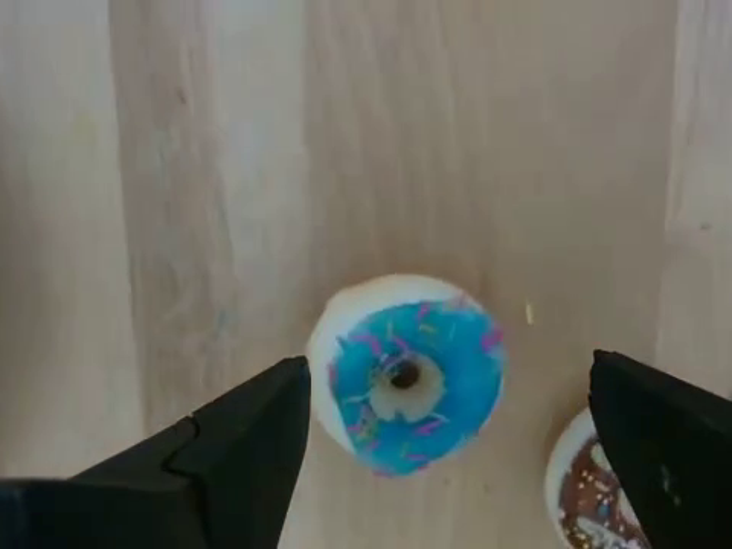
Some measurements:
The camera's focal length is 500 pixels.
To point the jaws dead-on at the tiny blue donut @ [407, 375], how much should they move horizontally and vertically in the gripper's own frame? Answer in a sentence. You point straight at the tiny blue donut @ [407, 375] after moving 0.3 inches to the left and 0.4 inches down.
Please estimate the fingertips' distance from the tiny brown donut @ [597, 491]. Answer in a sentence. The tiny brown donut @ [597, 491] is located 2.1 inches from the end effector's fingertips.
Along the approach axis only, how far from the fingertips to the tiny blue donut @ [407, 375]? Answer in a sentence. Along where the gripper points, the separation between its tips and the tiny blue donut @ [407, 375] is 0.4 inches.
